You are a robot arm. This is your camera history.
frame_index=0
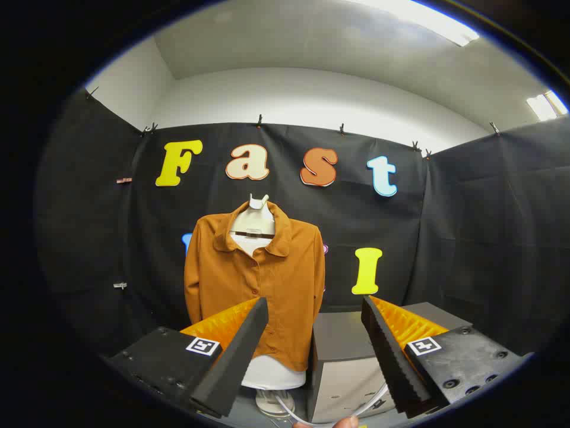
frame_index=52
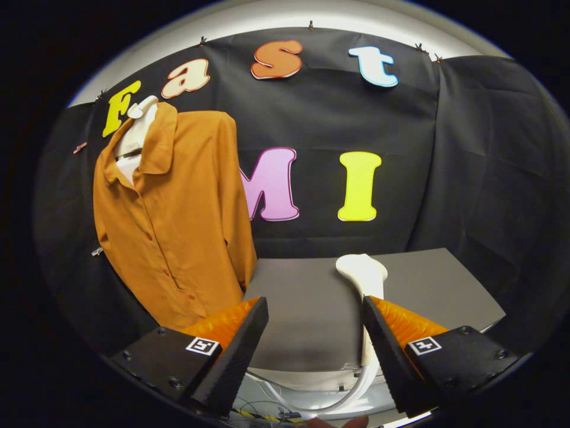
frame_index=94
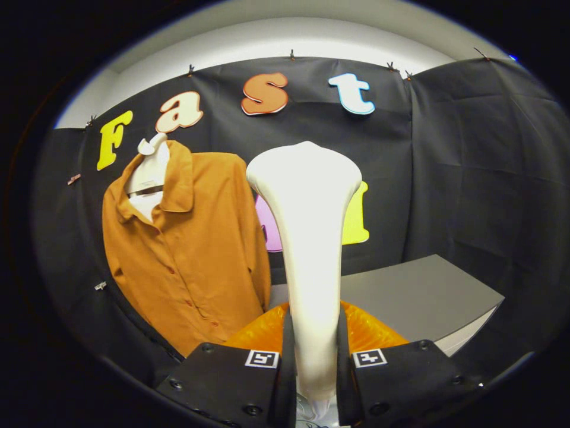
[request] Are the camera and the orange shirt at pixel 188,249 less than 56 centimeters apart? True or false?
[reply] true
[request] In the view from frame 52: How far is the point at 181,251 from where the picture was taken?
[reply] around 32.3 centimeters
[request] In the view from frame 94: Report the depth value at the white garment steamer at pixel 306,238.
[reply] around 11.2 centimeters
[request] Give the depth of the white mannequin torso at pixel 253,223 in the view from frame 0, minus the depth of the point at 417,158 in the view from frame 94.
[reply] -19.2 centimeters
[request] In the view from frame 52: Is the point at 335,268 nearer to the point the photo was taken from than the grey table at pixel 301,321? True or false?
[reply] false
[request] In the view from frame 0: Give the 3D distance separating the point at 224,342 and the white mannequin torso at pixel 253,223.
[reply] around 49.7 centimeters
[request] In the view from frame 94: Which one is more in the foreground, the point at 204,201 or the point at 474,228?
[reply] the point at 204,201
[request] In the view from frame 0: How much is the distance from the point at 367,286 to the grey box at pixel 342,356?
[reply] around 71.1 centimeters
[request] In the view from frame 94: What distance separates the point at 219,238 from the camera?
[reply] around 34.1 centimeters
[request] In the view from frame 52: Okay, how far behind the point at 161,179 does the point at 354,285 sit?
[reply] around 4.7 centimeters
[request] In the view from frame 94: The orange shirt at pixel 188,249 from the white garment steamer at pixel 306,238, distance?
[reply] around 31.2 centimeters
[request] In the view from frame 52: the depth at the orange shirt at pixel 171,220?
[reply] around 30.6 centimeters
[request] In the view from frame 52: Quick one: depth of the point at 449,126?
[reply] around 52.9 centimeters
